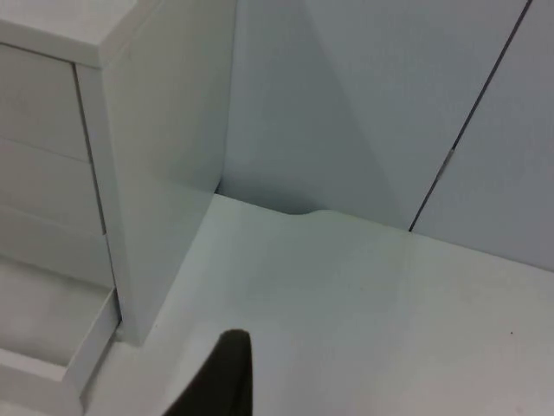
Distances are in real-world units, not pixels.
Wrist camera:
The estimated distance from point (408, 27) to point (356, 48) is 53 mm.
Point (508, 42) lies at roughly 485 mm from the camera.
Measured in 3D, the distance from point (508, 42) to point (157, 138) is 328 mm.
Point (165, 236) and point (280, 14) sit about 245 mm from each other.
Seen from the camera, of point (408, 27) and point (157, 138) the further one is point (408, 27).
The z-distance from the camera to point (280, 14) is 522 mm.
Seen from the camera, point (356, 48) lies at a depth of 527 mm.
